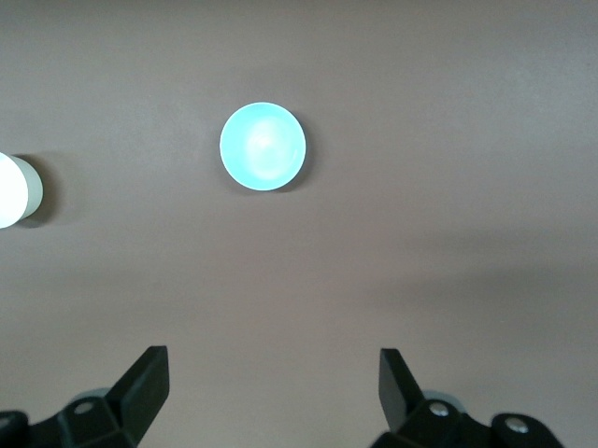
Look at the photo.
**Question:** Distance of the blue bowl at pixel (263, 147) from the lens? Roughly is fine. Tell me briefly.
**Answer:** Somewhere near 54 centimeters.

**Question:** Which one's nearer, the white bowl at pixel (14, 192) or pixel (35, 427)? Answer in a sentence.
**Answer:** That's pixel (35, 427).

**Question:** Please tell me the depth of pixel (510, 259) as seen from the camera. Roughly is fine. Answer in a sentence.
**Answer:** The camera is 54 centimeters from pixel (510, 259).

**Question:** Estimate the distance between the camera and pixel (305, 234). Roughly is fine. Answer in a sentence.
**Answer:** I'd estimate 56 centimeters.

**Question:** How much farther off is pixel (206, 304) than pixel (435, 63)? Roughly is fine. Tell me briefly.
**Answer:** 9 centimeters farther.

